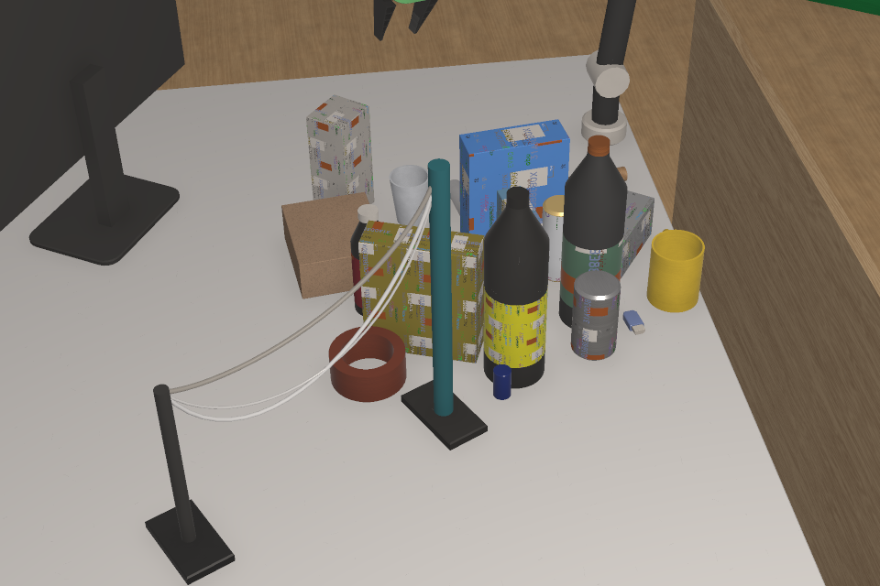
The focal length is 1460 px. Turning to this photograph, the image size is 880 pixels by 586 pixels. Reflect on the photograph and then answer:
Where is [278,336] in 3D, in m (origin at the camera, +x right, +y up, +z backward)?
(-0.241, -0.065, -2.178)

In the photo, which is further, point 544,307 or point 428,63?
point 428,63

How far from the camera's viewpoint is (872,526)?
2.126 metres

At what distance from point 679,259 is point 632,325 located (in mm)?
145

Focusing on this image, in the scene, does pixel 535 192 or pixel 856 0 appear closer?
pixel 535 192

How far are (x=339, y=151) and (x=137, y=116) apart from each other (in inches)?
21.04

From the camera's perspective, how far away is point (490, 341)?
2047 millimetres

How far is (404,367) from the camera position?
6.825 ft

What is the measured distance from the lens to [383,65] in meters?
4.129

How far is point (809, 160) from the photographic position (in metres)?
2.273

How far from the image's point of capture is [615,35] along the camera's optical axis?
2.430 metres

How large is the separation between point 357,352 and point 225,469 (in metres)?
0.273

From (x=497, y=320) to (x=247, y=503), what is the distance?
0.418m

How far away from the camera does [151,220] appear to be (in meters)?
2.390

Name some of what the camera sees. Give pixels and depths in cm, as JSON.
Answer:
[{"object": "bottle", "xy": [516, 291], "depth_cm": 196.8}]

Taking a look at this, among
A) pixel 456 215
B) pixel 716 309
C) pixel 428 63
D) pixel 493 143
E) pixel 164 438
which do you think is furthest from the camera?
pixel 428 63

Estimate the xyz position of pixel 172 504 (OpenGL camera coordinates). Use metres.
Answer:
(-0.351, -0.279, -1.922)

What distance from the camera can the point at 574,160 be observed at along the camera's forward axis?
252.0 cm
